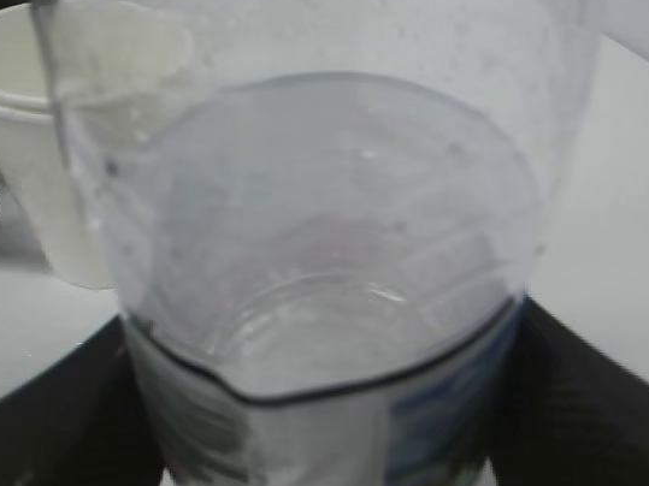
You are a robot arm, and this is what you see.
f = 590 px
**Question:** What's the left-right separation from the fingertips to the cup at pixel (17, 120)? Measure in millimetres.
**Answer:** 95 millimetres to the left

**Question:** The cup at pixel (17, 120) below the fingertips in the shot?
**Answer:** No

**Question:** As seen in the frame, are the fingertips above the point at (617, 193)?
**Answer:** No

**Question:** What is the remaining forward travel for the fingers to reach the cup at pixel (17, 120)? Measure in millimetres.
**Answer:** About 80 millimetres

